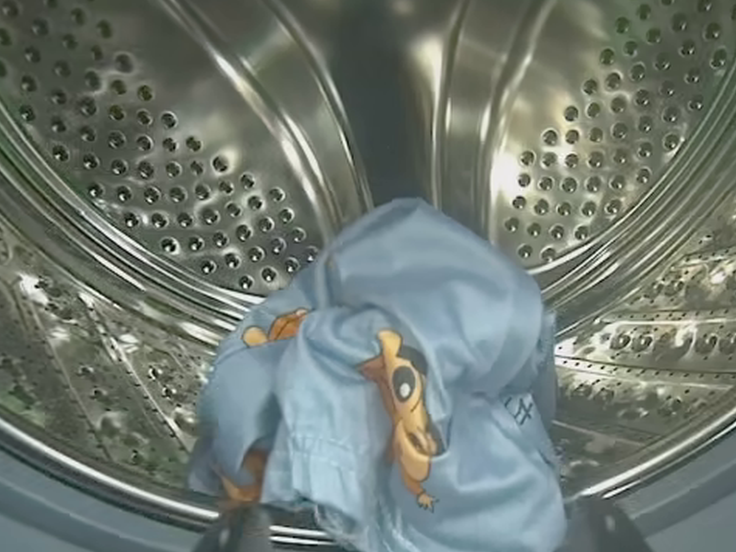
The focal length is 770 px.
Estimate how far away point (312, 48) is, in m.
0.42
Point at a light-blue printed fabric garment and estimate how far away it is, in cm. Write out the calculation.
Location: (375, 396)
Opposite edges: (247, 318), (554, 452)
Span in pixels = √((554 - 247)² + (452 - 318)²) = 335 px
Physical span ≈ 9.4 cm
Distance from the camera = focal length · physical span / span in pixels = 770 · 9.4 / 335 = 21.6 cm
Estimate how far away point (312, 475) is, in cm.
19.6
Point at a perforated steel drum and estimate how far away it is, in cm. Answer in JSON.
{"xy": [79, 65], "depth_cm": 44.3}
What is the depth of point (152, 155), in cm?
47.4
